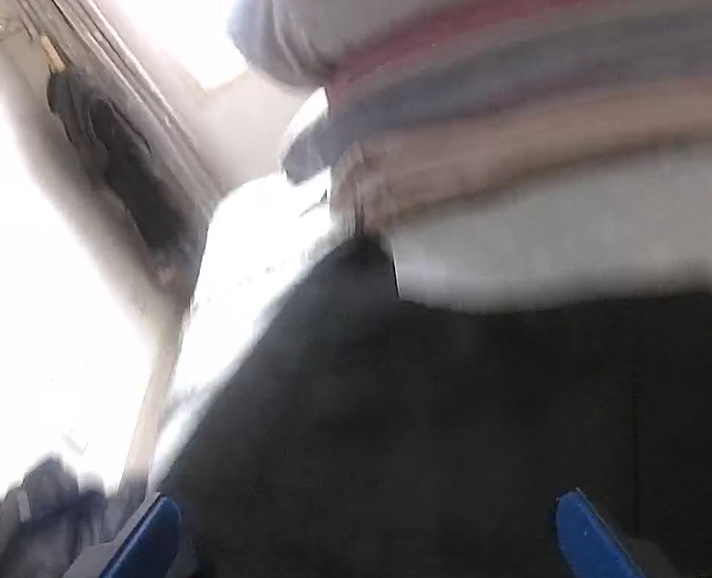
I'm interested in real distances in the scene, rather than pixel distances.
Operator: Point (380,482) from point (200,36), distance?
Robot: 202 cm
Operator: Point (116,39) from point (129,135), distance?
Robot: 48 cm
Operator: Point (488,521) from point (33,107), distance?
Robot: 219 cm
